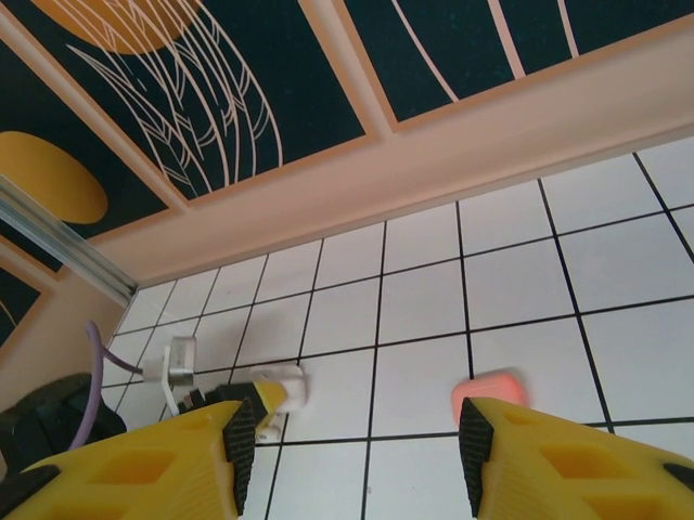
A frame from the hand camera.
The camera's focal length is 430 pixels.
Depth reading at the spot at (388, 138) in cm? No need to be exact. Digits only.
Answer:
54
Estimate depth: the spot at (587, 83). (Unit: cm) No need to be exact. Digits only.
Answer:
46
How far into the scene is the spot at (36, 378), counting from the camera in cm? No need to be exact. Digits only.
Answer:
68
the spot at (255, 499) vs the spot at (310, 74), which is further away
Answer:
spot at (310, 74)
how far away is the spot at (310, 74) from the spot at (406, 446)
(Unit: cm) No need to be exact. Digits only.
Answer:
41
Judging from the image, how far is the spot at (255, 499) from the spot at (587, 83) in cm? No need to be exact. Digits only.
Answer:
56
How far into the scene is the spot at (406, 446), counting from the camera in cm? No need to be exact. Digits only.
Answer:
38
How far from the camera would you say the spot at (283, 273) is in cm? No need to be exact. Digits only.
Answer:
63
